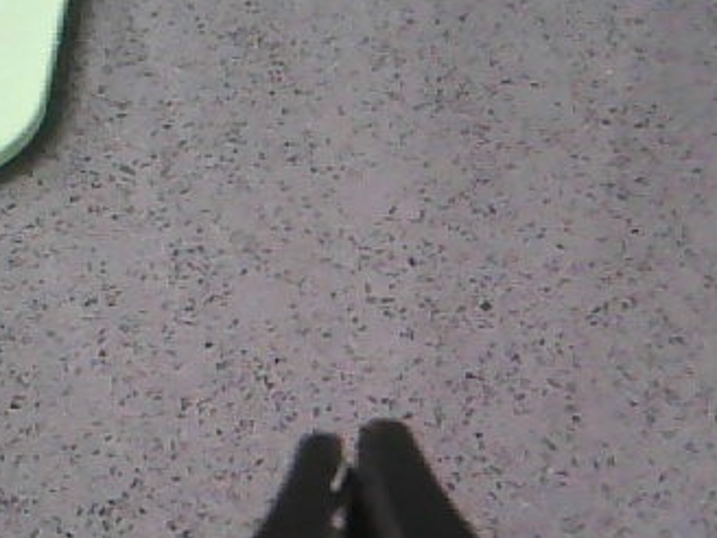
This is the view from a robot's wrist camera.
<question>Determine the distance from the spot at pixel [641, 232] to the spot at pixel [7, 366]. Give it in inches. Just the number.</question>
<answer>7.7</answer>
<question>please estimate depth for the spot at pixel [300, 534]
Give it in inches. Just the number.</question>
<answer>3.6</answer>
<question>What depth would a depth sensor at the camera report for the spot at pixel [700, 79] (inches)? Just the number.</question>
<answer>14.9</answer>
